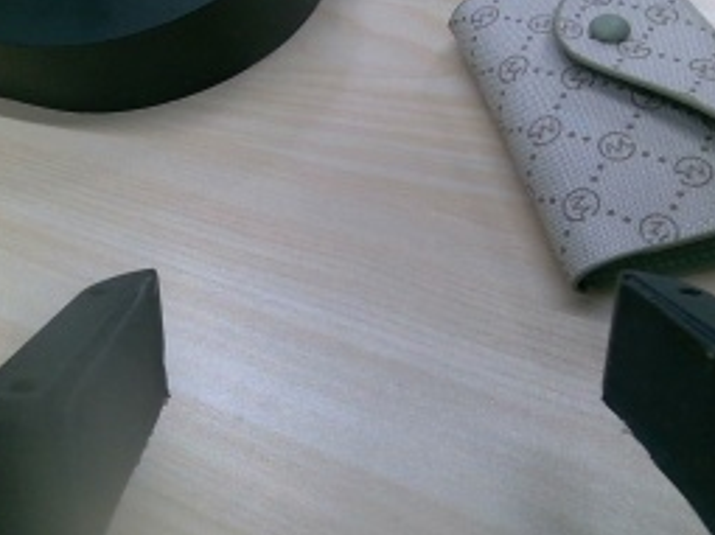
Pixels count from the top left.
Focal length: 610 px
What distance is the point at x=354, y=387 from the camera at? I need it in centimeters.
15
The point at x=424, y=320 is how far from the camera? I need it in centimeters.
16
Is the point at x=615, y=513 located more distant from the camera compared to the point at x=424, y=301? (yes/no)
no
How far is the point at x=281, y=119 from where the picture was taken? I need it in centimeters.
20
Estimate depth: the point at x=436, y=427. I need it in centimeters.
14
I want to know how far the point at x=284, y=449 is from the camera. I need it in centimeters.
14
